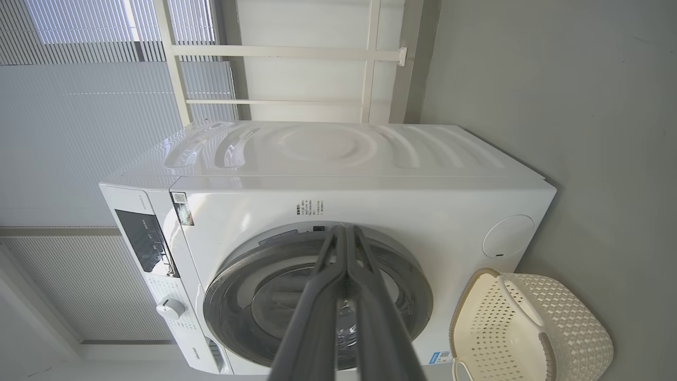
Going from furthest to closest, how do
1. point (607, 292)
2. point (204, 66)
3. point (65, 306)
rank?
point (65, 306) → point (204, 66) → point (607, 292)

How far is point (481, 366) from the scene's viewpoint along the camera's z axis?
0.531m

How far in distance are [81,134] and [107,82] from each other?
0.976 feet

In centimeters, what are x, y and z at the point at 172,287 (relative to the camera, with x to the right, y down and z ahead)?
(-31.7, 18.8, 49.0)

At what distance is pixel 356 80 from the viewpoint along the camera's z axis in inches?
45.91

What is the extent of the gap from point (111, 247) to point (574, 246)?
1.949 metres

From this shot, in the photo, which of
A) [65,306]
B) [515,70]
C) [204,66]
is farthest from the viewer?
[65,306]

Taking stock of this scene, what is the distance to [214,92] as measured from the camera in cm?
113.9

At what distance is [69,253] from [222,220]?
1.684 metres

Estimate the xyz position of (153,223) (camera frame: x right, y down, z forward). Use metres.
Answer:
(-0.302, 0.055, 0.418)

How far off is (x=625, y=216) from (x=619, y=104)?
16.6cm

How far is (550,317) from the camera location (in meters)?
0.342

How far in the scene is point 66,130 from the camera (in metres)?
1.153

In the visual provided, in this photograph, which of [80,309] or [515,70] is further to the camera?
[80,309]

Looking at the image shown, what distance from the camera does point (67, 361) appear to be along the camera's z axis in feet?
5.260

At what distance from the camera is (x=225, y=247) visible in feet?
1.466

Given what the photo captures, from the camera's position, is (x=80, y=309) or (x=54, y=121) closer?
(x=54, y=121)

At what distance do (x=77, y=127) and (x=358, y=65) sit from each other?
51.95 inches

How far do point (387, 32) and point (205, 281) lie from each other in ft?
3.862

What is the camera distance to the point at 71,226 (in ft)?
4.499

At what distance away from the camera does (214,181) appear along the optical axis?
414 millimetres

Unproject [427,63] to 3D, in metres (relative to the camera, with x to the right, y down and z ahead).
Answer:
(0.348, -0.493, 1.009)
